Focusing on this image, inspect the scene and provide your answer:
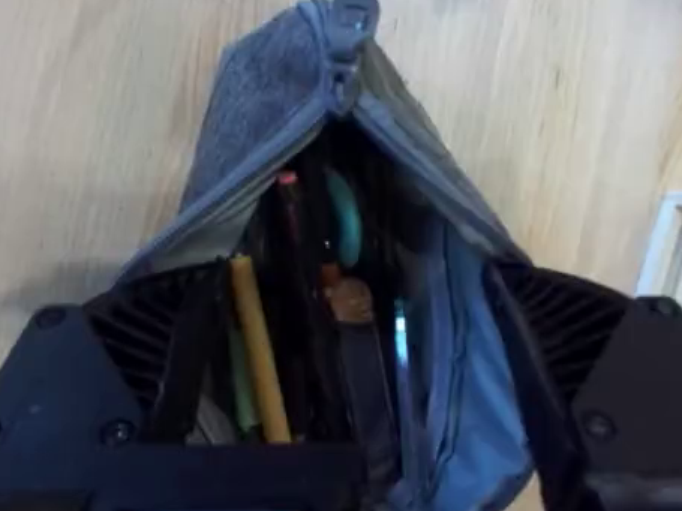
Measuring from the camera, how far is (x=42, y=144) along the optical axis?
0.779 feet

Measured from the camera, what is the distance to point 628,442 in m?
0.10

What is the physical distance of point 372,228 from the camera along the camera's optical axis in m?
0.24

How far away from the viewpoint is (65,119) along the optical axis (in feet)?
0.79

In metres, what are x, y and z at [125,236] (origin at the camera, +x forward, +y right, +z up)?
(0.247, -0.096, 0.009)

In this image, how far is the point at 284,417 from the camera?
0.23m

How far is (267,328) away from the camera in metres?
0.23

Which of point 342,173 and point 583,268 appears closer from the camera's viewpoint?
point 342,173

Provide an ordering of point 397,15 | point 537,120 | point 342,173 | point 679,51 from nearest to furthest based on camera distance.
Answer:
1. point 342,173
2. point 397,15
3. point 537,120
4. point 679,51

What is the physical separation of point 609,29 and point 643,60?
30 millimetres

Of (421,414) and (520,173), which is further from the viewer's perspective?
(520,173)

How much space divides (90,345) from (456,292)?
0.483 feet

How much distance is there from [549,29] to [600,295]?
216 millimetres

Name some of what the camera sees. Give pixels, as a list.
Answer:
- bag (272,107)

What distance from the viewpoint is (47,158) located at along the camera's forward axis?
23.8 cm

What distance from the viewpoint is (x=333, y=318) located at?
231mm

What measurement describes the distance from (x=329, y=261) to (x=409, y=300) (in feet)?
0.13

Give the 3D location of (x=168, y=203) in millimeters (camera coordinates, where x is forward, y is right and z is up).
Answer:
(252, -79, 24)
